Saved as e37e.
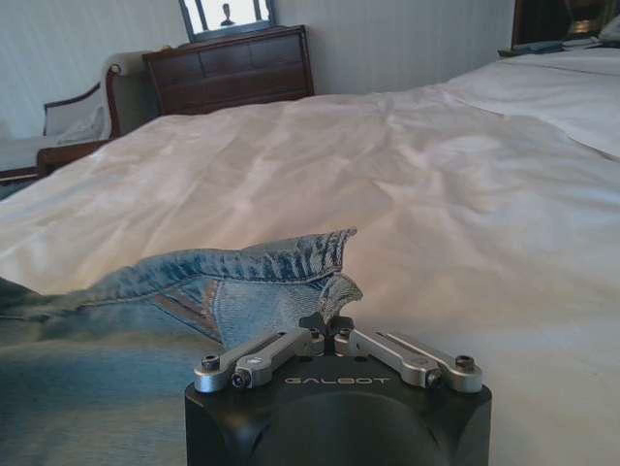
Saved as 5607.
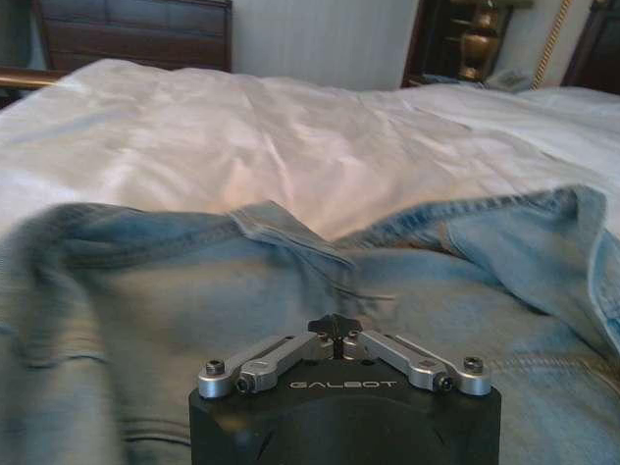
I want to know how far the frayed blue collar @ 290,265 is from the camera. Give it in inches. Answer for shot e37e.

9.2 inches

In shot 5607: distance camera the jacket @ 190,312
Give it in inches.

9.2 inches

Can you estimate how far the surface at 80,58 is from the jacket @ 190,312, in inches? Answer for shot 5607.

113.1 inches

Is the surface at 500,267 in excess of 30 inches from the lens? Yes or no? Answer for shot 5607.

no

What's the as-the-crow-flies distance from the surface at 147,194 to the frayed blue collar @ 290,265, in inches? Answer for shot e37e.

19.4 inches

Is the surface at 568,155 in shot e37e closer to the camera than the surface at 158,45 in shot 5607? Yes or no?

yes

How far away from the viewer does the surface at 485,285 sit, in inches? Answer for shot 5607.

14.2 inches

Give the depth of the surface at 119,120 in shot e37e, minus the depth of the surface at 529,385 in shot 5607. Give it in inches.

94.3 inches

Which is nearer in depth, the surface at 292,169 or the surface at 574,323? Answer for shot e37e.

the surface at 574,323

